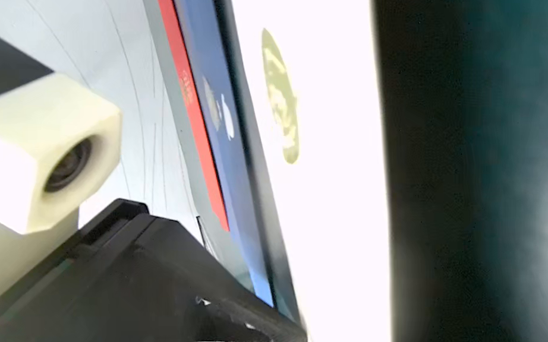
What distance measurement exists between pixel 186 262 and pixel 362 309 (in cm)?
11.2

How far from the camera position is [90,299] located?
0.16 meters

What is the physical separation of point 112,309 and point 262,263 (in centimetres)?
7.1

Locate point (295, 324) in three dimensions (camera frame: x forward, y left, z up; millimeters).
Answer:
(165, -10, -58)

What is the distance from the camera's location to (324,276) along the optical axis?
0.11m

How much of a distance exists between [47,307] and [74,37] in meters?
0.62

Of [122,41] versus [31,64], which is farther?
[122,41]

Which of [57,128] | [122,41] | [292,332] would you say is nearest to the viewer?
[57,128]

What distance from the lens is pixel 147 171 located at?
29.21 inches

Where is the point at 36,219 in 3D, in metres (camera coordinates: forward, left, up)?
(0.127, 0.063, -0.013)

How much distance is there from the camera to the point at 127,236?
0.18 m

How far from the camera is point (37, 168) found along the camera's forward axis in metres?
0.11

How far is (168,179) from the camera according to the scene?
753 mm

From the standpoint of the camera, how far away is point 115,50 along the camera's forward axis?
70.0cm

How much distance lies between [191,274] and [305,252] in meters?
0.07

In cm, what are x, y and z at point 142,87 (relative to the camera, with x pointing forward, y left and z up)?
(71.8, 20.4, 12.8)

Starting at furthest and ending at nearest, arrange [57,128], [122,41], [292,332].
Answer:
[122,41], [292,332], [57,128]

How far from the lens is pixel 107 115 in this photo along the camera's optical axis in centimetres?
12.8

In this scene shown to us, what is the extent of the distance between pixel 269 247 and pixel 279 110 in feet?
0.31

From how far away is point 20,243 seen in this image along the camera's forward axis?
0.15m

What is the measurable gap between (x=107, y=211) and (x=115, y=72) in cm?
56.5

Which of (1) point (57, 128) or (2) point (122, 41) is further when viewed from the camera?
(2) point (122, 41)
